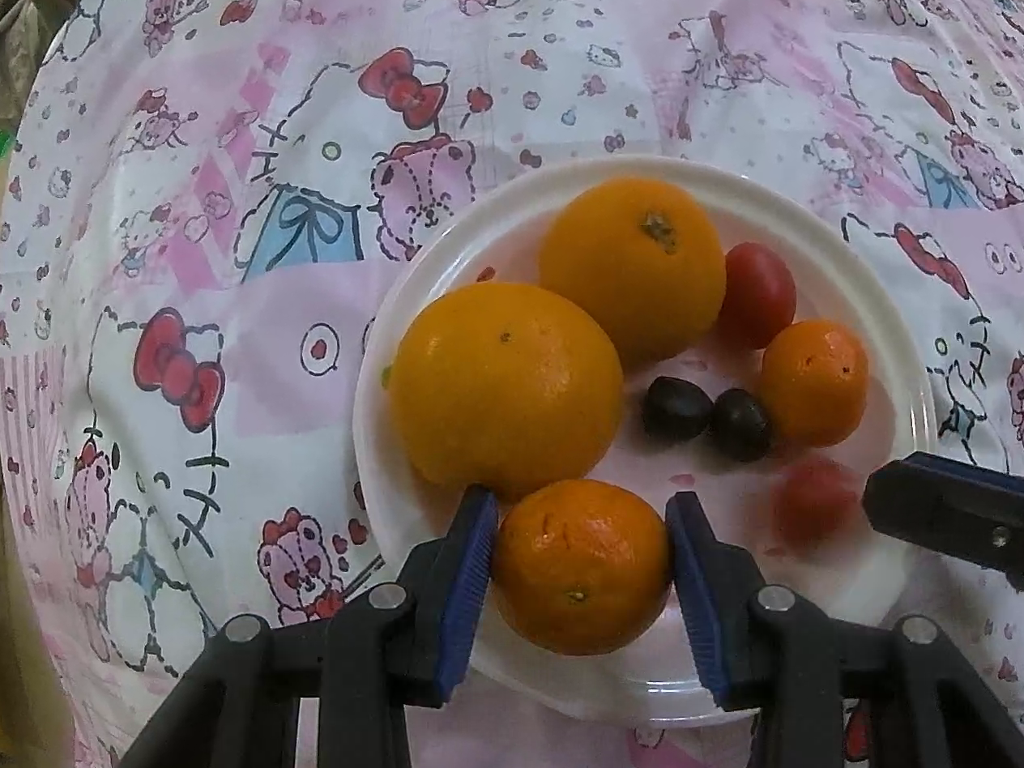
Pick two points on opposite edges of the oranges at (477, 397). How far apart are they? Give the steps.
Real size ~ 6.5 cm
Endpoints: (390, 429), (615, 347)
Size in pixels = sqrt((615 - 390)**2 + (429 - 347)**2) = 239 px
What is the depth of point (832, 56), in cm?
24.3
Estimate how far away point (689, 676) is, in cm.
12.5
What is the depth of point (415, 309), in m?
0.155
